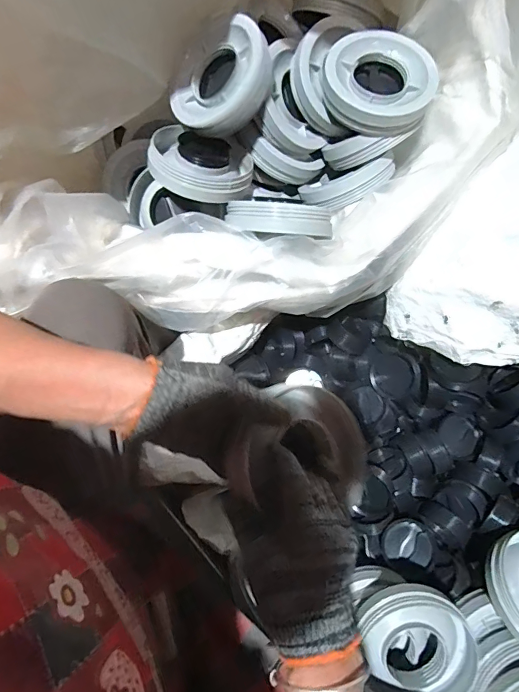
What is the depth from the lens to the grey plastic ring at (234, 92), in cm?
49.2
